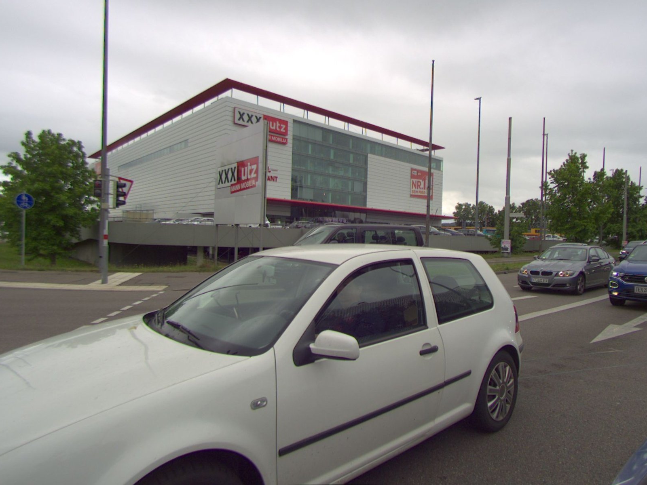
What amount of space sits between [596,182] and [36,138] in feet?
156

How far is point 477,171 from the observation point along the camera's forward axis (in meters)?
37.3

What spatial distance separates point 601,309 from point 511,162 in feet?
71.8

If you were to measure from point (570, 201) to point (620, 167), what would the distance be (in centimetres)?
1779

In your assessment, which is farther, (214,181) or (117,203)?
(214,181)

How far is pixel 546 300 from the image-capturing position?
32.7ft

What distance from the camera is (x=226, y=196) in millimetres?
19654

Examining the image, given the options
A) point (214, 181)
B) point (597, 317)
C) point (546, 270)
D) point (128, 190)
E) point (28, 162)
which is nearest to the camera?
point (597, 317)

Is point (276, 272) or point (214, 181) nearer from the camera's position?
point (276, 272)

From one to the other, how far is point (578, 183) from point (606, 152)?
241 inches

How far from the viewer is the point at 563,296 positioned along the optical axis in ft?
35.3

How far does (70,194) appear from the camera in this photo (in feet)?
84.4

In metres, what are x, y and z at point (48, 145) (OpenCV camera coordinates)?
(-17.12, -5.83, 25.69)

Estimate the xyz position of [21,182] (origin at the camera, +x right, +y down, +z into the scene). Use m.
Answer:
(-17.97, -3.42, 24.61)

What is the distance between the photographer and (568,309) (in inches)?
348

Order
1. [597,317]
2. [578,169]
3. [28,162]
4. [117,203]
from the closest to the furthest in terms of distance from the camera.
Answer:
[597,317], [117,203], [28,162], [578,169]

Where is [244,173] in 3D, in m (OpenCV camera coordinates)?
(-3.56, -3.00, 18.16)

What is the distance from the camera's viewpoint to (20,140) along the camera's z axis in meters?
25.1

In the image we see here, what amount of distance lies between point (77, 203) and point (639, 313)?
29444 millimetres

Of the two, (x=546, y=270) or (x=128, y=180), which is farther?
(x=128, y=180)

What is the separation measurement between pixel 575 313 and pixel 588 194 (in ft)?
125

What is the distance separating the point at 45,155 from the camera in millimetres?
24207

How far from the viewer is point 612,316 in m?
7.86
